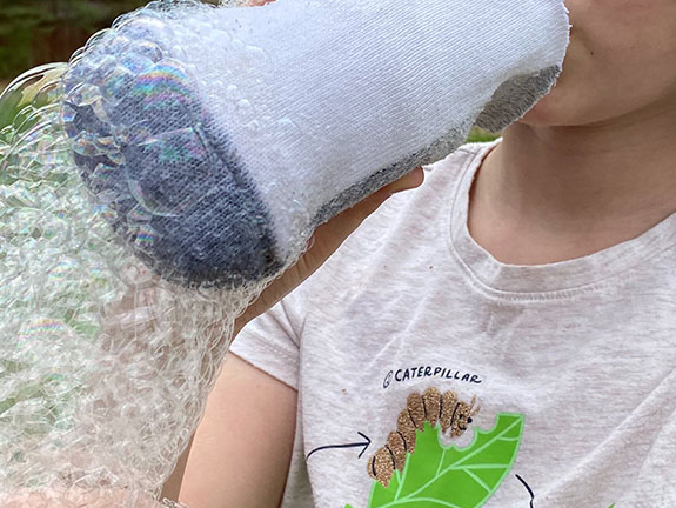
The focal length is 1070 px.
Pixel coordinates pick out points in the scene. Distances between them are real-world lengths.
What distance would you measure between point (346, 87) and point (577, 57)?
1.47 feet

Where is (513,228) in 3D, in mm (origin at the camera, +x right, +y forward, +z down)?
(221, 1343, -32)

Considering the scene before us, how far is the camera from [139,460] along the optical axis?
87 centimetres

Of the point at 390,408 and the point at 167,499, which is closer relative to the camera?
the point at 167,499

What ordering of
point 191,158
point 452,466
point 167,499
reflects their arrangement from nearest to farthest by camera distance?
point 191,158 < point 167,499 < point 452,466

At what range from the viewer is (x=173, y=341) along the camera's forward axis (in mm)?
820

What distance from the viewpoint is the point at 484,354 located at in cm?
125

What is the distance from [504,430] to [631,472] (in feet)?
0.49

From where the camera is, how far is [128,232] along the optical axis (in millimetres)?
717

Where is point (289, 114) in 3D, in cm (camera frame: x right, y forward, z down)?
(-3, 68, -9)

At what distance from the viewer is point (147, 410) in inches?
33.5

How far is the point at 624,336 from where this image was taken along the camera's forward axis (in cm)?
118

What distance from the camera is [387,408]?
1280 millimetres

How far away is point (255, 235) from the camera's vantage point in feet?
2.21

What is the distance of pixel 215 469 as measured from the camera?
4.33ft

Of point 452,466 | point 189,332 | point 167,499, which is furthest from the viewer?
point 452,466

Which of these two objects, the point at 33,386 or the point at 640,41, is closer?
the point at 33,386

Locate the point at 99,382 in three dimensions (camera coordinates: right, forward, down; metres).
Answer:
(-0.19, 0.84, 0.10)

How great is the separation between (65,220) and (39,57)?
1593 centimetres

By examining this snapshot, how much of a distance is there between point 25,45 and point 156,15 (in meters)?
16.1

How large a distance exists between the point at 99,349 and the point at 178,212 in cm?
21

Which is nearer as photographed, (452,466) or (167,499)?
(167,499)

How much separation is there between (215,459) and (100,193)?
67 centimetres
